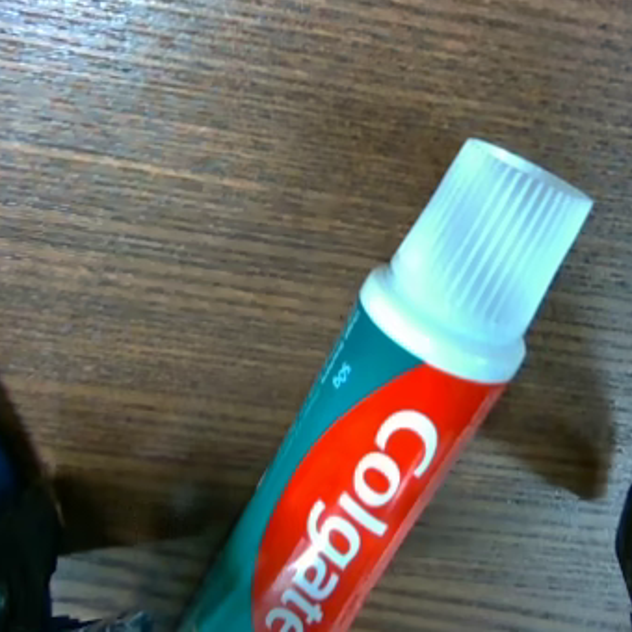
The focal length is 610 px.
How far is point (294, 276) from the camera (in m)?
0.086
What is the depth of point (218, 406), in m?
0.094
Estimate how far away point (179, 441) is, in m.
0.097
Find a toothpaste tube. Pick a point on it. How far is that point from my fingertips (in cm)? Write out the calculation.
Where the fingertips would meet: at (334, 512), depth ≈ 9.5 cm
Toothpaste tube: at (424, 361), depth ≈ 6.8 cm
Forward = object depth - fingertip depth = 6.8 - 9.5 = -2.7 cm
Right of the fingertips ≈ 1.0 cm
Down from the fingertips ≈ -2.7 cm
Straight-line distance = sqrt(forward^2 + right^2 + down^2) = sqrt((-2.7)^2 + 1.0^2 + (-2.7)^2) = 3.9 cm
